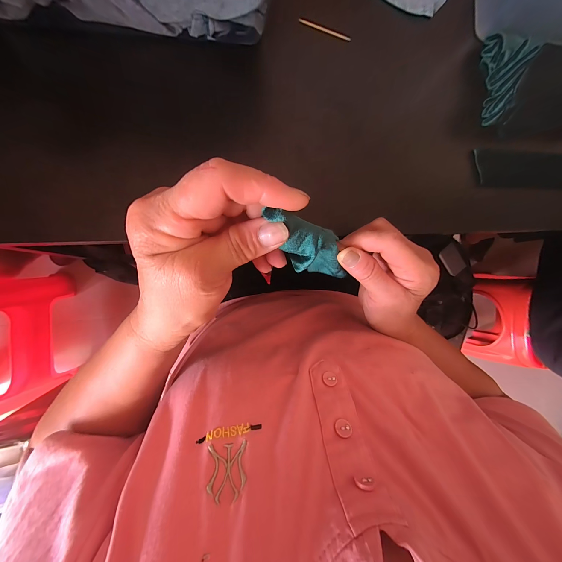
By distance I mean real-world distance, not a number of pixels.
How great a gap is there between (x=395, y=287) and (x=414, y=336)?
3.48 inches

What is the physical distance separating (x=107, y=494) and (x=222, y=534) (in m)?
0.091

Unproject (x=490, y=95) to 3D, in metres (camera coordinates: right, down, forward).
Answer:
(0.257, -0.227, 0.295)

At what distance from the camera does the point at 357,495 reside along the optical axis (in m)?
0.140

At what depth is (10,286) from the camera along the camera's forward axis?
676mm

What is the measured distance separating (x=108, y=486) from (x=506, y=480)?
0.866 feet

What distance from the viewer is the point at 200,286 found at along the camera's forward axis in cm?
13.2

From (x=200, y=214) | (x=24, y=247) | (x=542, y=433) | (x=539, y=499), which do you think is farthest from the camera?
(x=24, y=247)

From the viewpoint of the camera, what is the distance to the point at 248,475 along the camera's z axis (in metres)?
0.149

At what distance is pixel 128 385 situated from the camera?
19.4 centimetres

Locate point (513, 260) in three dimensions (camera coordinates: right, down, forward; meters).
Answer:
(1.147, -0.100, 1.188)

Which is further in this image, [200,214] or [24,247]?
[24,247]

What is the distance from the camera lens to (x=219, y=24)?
9.09 inches

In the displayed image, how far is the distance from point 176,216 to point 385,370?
0.208m

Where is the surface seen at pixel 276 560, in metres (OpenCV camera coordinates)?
(-0.002, 0.140, 0.120)

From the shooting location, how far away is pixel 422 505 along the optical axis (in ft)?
0.469

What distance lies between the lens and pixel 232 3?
0.689 feet

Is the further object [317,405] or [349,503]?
[317,405]

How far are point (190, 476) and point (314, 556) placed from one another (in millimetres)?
80

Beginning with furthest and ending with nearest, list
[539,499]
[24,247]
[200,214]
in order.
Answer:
1. [24,247]
2. [539,499]
3. [200,214]

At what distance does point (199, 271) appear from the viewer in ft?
0.419

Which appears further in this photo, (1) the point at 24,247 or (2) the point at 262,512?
(1) the point at 24,247
